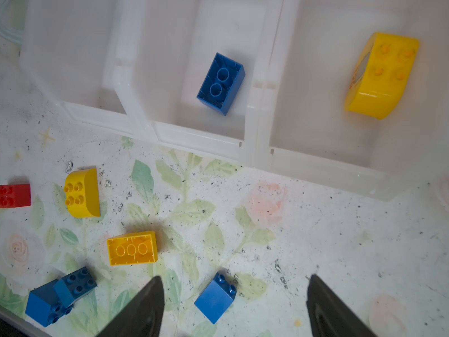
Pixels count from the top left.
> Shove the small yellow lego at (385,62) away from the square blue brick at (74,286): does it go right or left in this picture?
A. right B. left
A
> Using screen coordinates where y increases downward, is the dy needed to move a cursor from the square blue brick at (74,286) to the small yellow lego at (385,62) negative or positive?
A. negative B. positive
A
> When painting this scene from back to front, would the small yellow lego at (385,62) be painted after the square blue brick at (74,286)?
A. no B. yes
B
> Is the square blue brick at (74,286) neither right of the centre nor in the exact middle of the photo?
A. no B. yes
B
